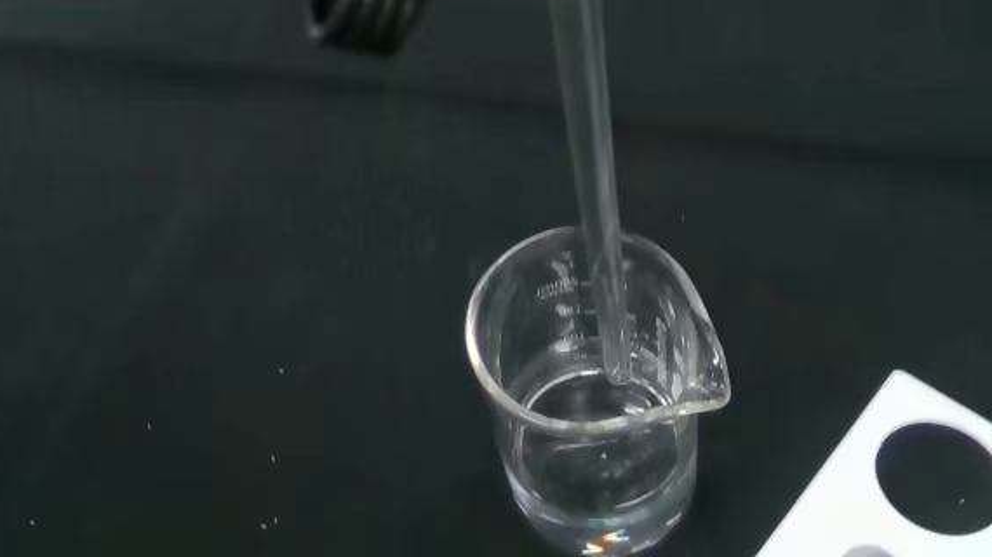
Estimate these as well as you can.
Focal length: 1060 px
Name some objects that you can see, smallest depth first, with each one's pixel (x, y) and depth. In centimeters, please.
- white rack with holes: [844, 512], 26.4 cm
- clear glass beaker: [596, 465], 29.8 cm

